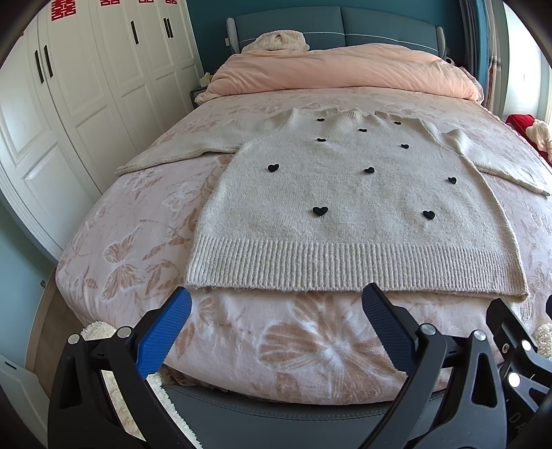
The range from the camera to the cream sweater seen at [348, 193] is 287 mm.
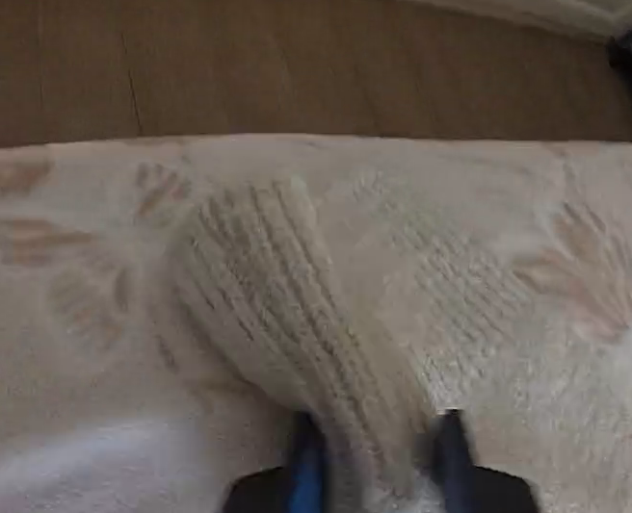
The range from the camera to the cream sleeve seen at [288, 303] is 122 mm.
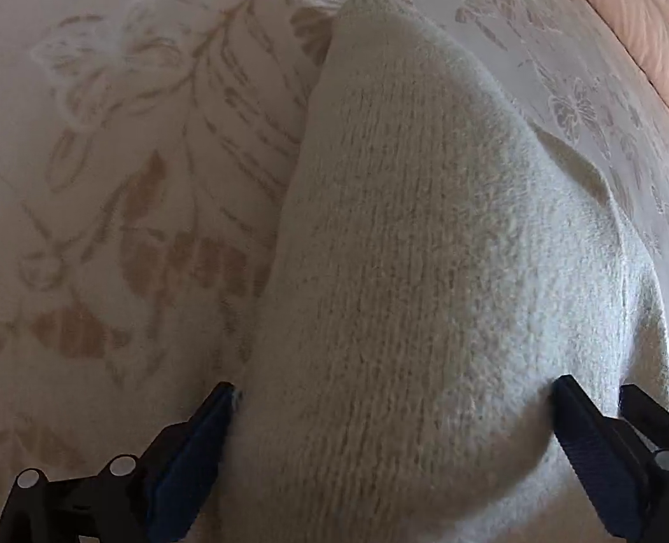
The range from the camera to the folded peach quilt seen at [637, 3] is 577 mm.
